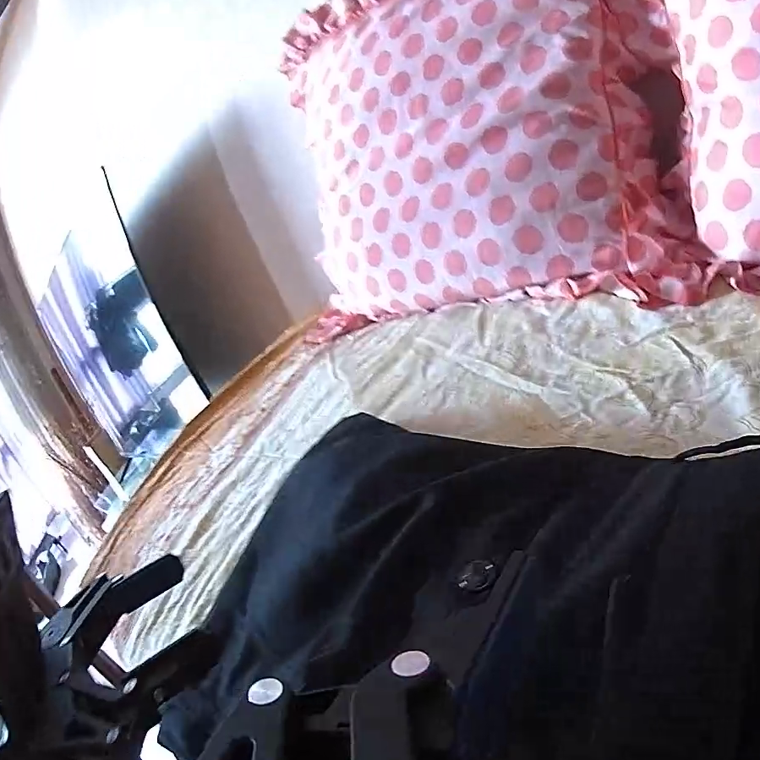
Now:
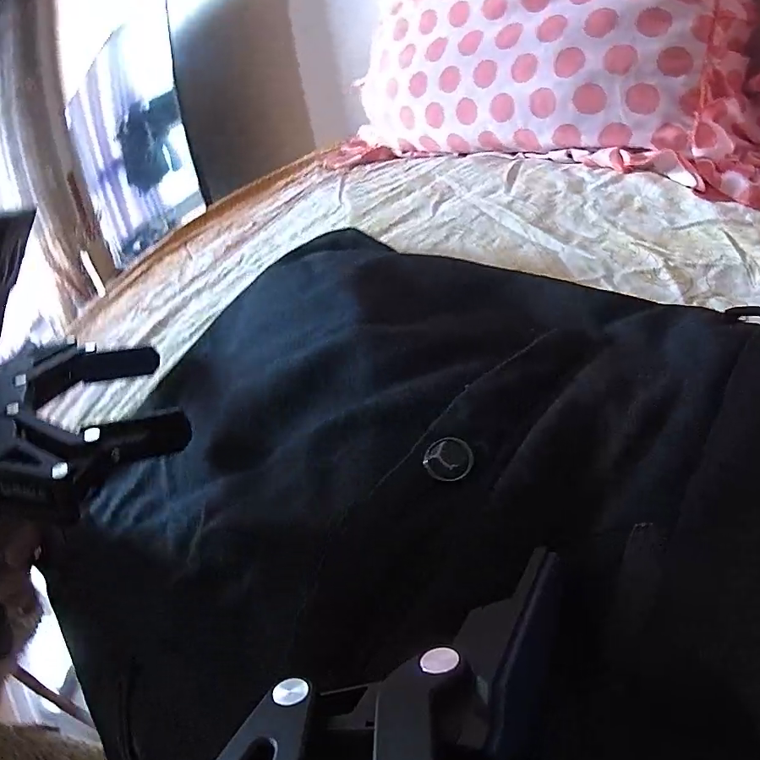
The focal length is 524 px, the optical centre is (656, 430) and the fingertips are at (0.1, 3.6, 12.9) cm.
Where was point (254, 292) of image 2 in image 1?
[294, 486]
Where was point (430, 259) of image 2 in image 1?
[435, 438]
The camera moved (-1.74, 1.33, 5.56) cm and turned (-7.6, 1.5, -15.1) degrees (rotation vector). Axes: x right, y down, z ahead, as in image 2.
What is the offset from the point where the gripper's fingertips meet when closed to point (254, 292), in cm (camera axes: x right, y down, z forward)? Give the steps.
Same point in image 1: (294, 486)
Lens distortion: too large to triangulate
Depth ≈ 21.6 cm
Right of the camera ≈ -22.0 cm
Down from the camera ≈ -7.6 cm
From the fingertips = (right, down, depth) - fingertips = (-22.0, -7.6, 21.6) - (0.1, 3.6, 12.9) = (-22.1, -11.2, 8.7) cm
Between the fingers? no
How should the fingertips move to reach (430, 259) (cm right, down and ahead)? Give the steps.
Same point in image 1: (435, 438)
Lens distortion: too large to triangulate
Depth ≈ 21.7 cm
Right of the camera ≈ -10.4 cm
Down from the camera ≈ -7.9 cm
From the fingertips = (right, down, depth) - fingertips = (-10.4, -7.9, 21.7) - (0.1, 3.6, 12.9) = (-10.5, -11.5, 8.8) cm
Between the fingers? no
